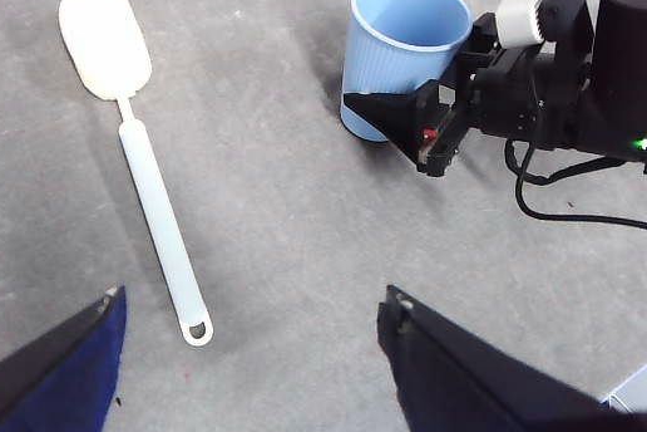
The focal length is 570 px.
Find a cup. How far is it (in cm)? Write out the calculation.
Position in the image: (410, 14)
Edge pixels: (348, 26), (429, 79)
Apparent size = √((429 − 348)² + (79 − 26)²) = 97 px
True size ≈ 6.7 cm
Distance = focal length × true size / apparent size = 570 × 6.7 / 97 = 39.4 cm
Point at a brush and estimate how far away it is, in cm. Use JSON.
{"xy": [152, 191], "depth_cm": 39.0}
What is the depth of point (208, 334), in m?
0.369
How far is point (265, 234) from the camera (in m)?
0.415
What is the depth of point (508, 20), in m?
0.323
